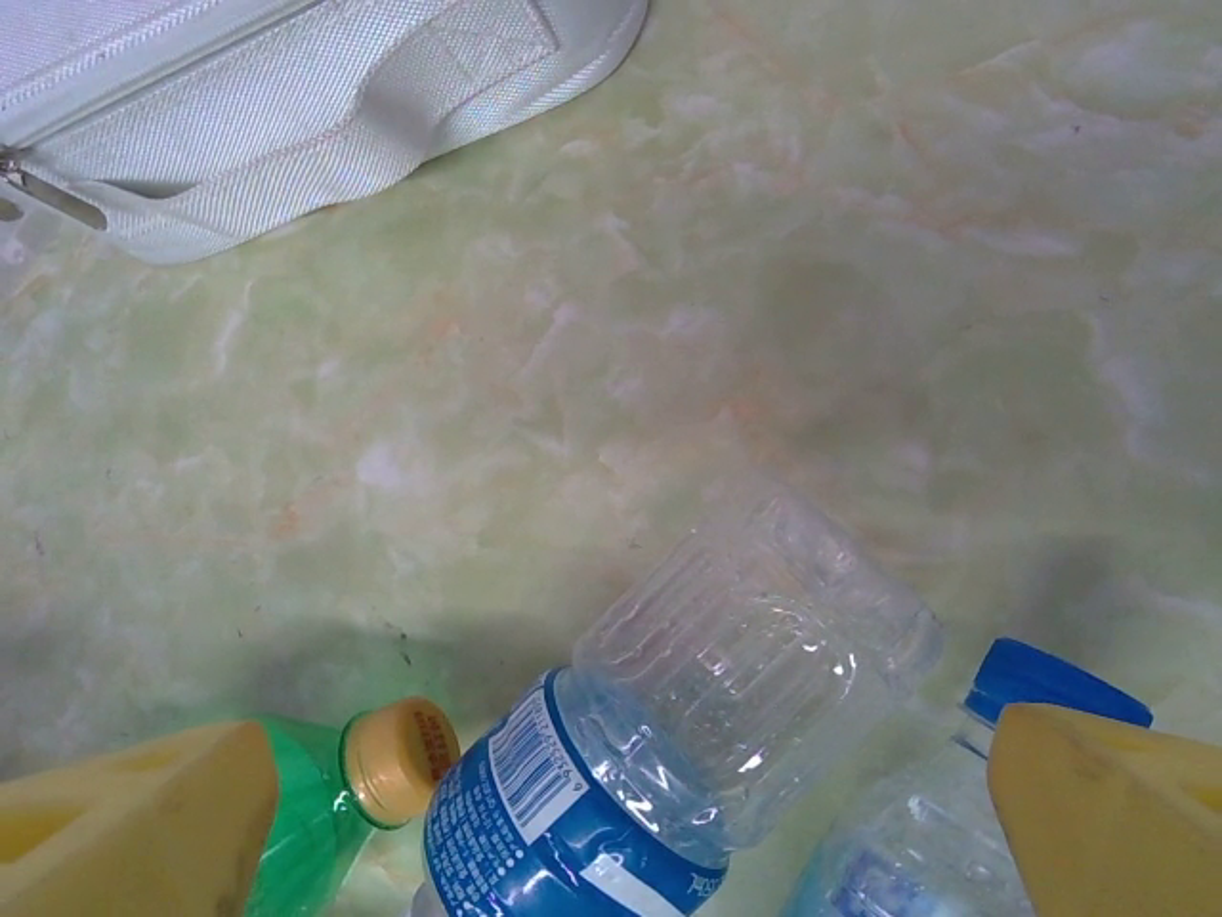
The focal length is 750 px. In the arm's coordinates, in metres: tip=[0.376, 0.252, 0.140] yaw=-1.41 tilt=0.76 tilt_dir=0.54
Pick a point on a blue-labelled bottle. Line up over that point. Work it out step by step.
Blue-labelled bottle: at (669, 746)
Spot straight below the gripper: (781, 697)
Error right in the image ≈ -0.016 m
Error up in the image ≈ -0.007 m
Image right, in the arm's axes = (cos(yaw), sin(yaw)) = (cos(-1.41), sin(-1.41)) = (0.160, -0.987)
Image up, in the arm's axes = (-sin(yaw), cos(yaw)) = (0.987, 0.160)
Move = error right * image right + error up * image up = -0.016 * (0.160, -0.987) + (-0.007) * (0.987, 0.160) = (-0.009, 0.015) m
Target = tip + move = (0.376, 0.252) + (-0.009, 0.015) = (0.367, 0.267) m
Length of the move = sqrt((-0.009)^2 + 0.015^2) = 0.017 m
Already lined up (within 0.02 m)? 0.017 < 0.02, so yes
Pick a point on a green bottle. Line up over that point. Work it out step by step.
Green bottle: at (310, 841)
Spot straight below the gripper: (781, 697)
Error right in the image ≈ -0.120 m
Error up in the image ≈ -0.034 m
Image right, in the arm's axes = (cos(yaw), sin(yaw)) = (cos(-1.41), sin(-1.41)) = (0.160, -0.987)
Image up, in the arm's axes = (-sin(yaw), cos(yaw)) = (0.987, 0.160)
Move = error right * image right + error up * image up = -0.120 * (0.160, -0.987) + (-0.034) * (0.987, 0.160) = (-0.053, 0.113) m
Target = tip + move = (0.376, 0.252) + (-0.053, 0.113) = (0.323, 0.365) m
Length of the move = sqrt((-0.053)^2 + 0.113^2) = 0.125 m
Already lined up (within 0.02 m)? 0.125 >= 0.02, so no
